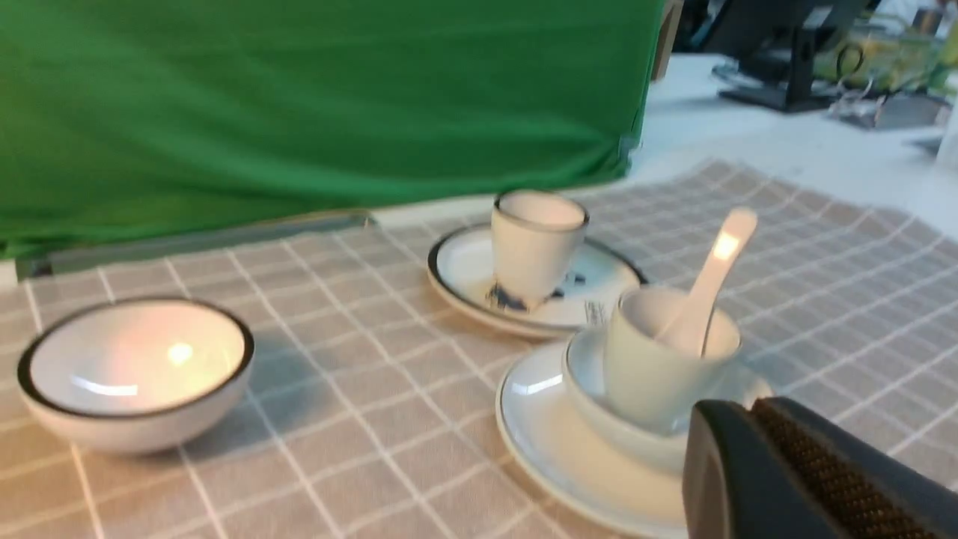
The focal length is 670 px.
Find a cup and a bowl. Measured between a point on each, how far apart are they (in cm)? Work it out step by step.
Cup: at (660, 379), depth ~ 37.3 cm
Bowl: at (135, 371), depth ~ 39.4 cm
Difference in the image plane ~ 29.9 cm
Depth difference = 39.4 - 37.3 = 2.1 cm
Straight-line distance = sqrt(difference in the image plane**2 + depth difference**2) = sqrt(29.9**2 + 2.1**2) = 30.0 cm
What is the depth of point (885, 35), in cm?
169.5
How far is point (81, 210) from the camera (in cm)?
54.9
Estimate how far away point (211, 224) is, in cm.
61.2
